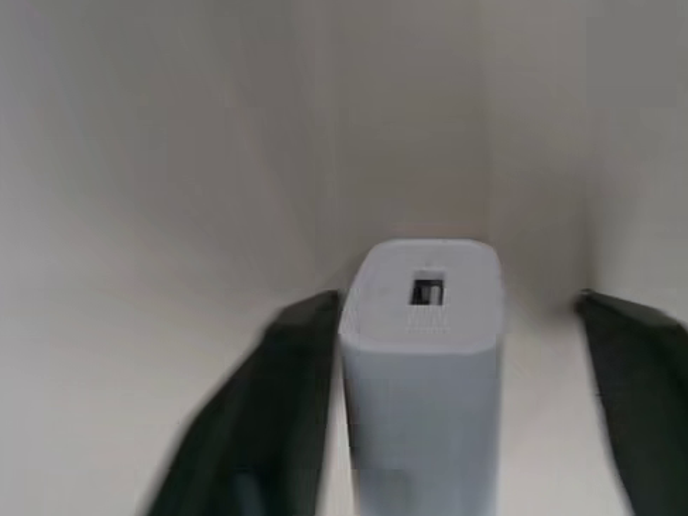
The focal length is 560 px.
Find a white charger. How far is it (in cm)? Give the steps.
Location: (423, 406)
Edge pixels: (348, 416), (499, 416)
Size in pixels = 499 - 348 = 151 px
Real size ~ 2.3 cm
Distance = focal length * real size / size in pixels = 560 * 2.3 / 151 = 8.5 cm
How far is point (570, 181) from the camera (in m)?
0.096
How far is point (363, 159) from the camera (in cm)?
9.9
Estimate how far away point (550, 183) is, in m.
0.097
